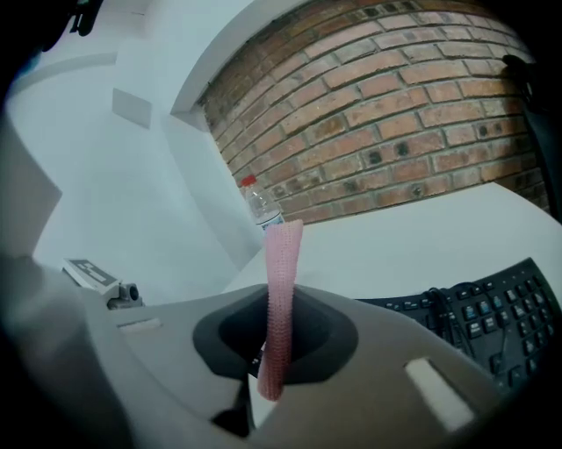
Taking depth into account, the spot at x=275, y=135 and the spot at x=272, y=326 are 0.466 m apart.
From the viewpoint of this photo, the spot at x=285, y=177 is 0.439 m away.
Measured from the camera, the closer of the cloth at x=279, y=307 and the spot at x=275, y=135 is the cloth at x=279, y=307.
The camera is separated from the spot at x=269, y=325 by 0.081 m.
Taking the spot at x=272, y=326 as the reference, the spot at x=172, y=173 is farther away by 0.301 m.
